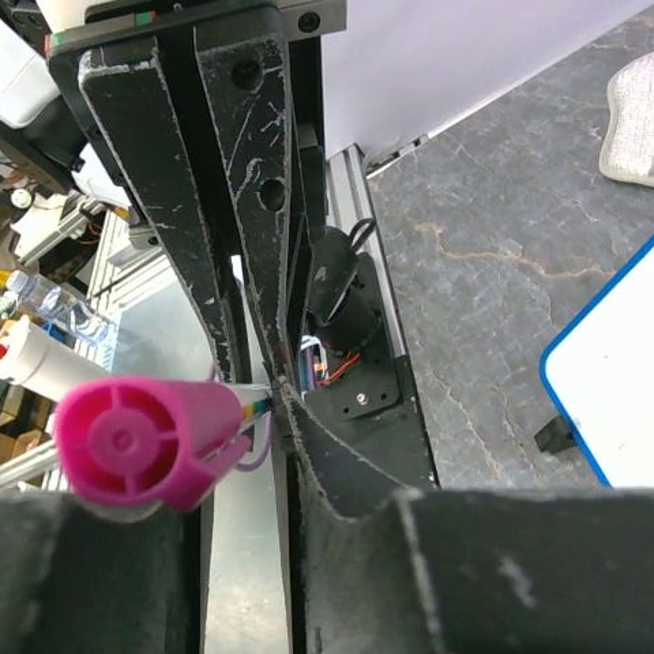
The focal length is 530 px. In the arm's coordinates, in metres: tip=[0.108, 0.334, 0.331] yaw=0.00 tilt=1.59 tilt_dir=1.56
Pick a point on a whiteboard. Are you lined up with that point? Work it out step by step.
Whiteboard: pixel (615, 371)
Going straight down, the gripper lands at: (541, 607)
Error right in the picture ≈ 0.099 m
Error up in the picture ≈ 0.113 m
Picture right, in the arm's axes = (cos(yaw), sin(yaw)) = (cos(0.00), sin(0.00)) = (1.000, 0.000)
Picture up, in the arm's axes = (-sin(yaw), cos(yaw)) = (0.000, 1.000)
Move = error right × picture right + error up × picture up = 0.099 × (1.000, 0.000) + 0.113 × (0.000, 1.000) = (0.099, 0.113) m
Target = tip + move = (0.108, 0.334) + (0.099, 0.113) = (0.207, 0.447) m
Distance to move = √(0.099² + 0.113²) = 0.150 m
Lined up (within 0.02 m)? 0.150 ≥ 0.02, so no
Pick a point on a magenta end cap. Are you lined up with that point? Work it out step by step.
Magenta end cap: pixel (139, 439)
Going straight down, the gripper lands at: (541, 607)
Error right in the picture ≈ 0.042 m, after correcting for the viewing angle (in raw pixels, the point is left of the landing spot)
Error up in the picture ≈ -0.059 m, after correcting for the viewing angle (in raw pixels, the point is above the landing spot)
Picture right, in the arm's axes = (cos(yaw), sin(yaw)) = (cos(0.00), sin(0.00)) = (1.000, 0.000)
Picture up, in the arm's axes = (-sin(yaw), cos(yaw)) = (0.000, 1.000)
Move = error right × picture right + error up × picture up = 0.042 × (1.000, 0.000) + (-0.059) × (0.000, 1.000) = (0.042, -0.059) m
Target = tip + move = (0.108, 0.334) + (0.042, -0.059) = (0.150, 0.275) m
Distance to move = √(0.042² + (-0.059)²) = 0.072 m
Lined up (within 0.02 m)? 0.072 ≥ 0.02, so no
